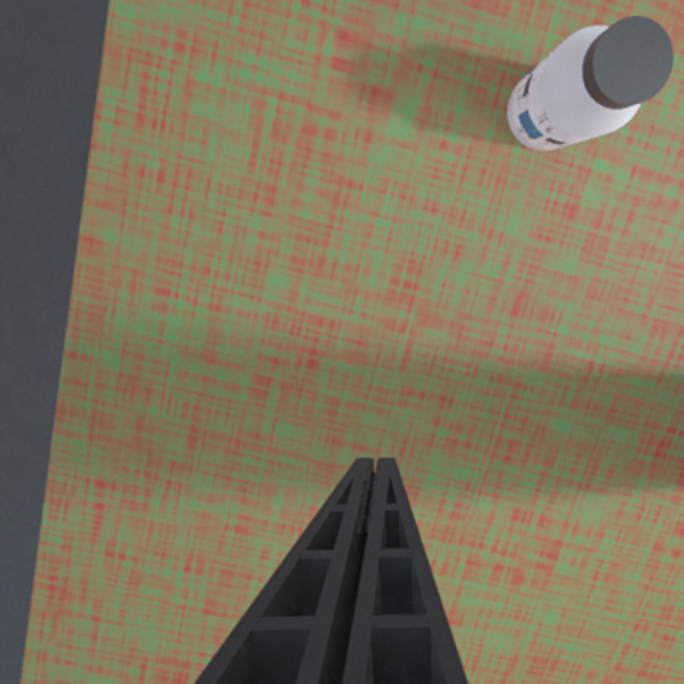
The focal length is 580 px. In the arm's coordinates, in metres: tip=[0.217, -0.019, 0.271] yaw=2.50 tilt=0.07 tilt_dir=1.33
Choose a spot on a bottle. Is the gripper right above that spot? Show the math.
Bottle: pixel (590, 83)
Going straight down, the gripper lands at: (389, 311)
Gap right in the image ≈ 0.080 m
Gap up in the image ≈ 0.112 m
Image right, in the arm's axes = (cos(yaw), sin(yaw)) = (cos(2.50), sin(2.50)) = (-0.801, 0.598)
Image up, in the arm's axes = (-sin(yaw), cos(yaw)) = (-0.598, -0.801)
Move = gap right · image right + gap up · image up = 0.080 · (-0.801, 0.598) + 0.112 · (-0.598, -0.801) = (-0.131, -0.042) m
Target = tip + move = (0.217, -0.019) + (-0.131, -0.042) = (0.086, -0.061) m
Length of the move = √((-0.131)² + (-0.042)²) = 0.138 m
Lined up (within 0.02 m)? 0.138 ≥ 0.02, so no
